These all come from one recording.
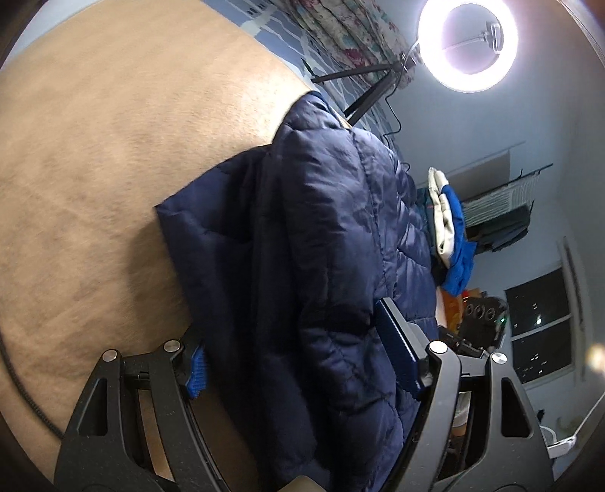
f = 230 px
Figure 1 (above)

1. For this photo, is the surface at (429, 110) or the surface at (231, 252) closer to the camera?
The surface at (231, 252).
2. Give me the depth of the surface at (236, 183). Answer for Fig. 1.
About 5.3in.
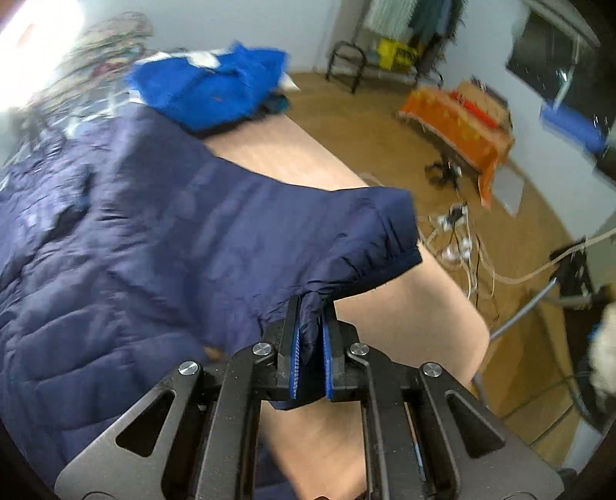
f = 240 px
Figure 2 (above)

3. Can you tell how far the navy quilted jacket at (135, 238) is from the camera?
About 8.5in.
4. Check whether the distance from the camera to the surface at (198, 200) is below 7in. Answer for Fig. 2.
No.
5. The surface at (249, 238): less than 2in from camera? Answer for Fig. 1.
No.
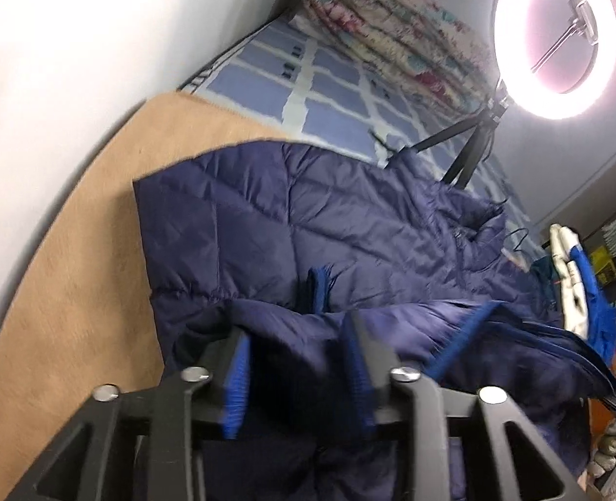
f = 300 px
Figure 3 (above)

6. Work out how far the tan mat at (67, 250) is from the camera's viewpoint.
About 5.8in.
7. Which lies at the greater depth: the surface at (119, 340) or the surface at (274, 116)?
The surface at (274, 116).
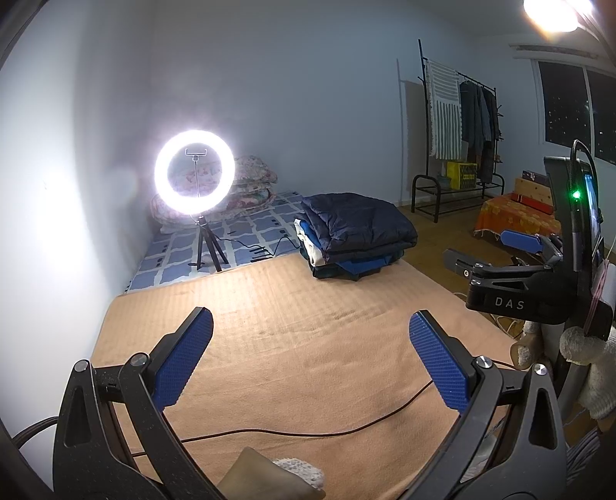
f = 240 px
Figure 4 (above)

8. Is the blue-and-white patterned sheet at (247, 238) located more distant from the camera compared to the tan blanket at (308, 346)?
Yes.
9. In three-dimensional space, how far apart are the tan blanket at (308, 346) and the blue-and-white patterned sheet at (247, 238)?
About 27.8in.
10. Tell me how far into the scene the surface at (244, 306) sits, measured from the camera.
About 24.6in.
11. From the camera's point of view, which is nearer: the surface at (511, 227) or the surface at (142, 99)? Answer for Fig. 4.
The surface at (142, 99).
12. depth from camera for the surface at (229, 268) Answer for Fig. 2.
About 10.1in.
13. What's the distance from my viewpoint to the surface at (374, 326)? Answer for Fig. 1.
About 4.4in.
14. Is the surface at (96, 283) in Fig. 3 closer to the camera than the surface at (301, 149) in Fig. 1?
No.
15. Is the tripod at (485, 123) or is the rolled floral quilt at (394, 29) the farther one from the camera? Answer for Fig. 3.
The rolled floral quilt.
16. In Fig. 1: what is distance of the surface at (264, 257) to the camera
About 4.2in.
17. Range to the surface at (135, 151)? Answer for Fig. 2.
About 9.7in.
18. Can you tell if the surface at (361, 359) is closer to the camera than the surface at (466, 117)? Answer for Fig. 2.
Yes.
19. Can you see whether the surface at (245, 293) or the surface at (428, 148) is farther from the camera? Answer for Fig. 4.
The surface at (428, 148).
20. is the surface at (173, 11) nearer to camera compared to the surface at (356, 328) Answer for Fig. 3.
No.
